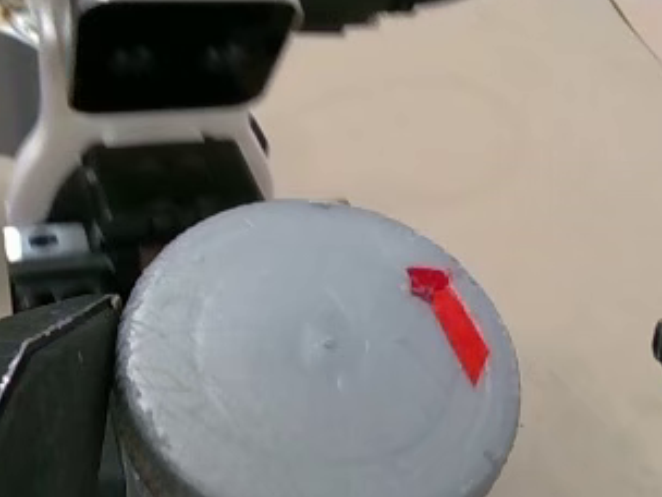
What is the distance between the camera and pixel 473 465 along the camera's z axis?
3.67 inches

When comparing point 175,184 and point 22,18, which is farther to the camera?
point 22,18

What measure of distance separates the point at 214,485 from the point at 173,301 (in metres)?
0.023

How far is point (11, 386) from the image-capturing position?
2.76 inches

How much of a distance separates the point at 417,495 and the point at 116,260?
0.099m

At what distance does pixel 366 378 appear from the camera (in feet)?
0.317

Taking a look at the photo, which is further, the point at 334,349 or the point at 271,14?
the point at 271,14

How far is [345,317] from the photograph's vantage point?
101 millimetres

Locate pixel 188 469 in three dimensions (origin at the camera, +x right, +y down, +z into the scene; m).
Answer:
(-0.015, 0.023, 0.088)

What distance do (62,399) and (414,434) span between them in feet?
0.124

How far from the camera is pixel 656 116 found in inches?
20.60

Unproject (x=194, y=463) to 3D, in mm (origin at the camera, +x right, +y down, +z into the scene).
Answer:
(-14, 22, 88)

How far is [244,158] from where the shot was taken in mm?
191

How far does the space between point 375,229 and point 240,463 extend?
0.037 m

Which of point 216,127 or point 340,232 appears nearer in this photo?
point 340,232

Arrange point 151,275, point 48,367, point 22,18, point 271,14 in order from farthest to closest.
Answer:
1. point 22,18
2. point 271,14
3. point 151,275
4. point 48,367

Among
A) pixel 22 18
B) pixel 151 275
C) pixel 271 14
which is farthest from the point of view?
pixel 22 18

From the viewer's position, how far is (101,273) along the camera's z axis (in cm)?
17.2

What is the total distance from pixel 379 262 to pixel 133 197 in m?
0.081

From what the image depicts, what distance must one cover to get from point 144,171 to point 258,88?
29 mm

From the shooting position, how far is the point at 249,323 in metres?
0.099

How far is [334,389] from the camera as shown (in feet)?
0.312

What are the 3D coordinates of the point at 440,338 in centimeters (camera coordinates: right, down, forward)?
(1.3, 1.1, 10.2)
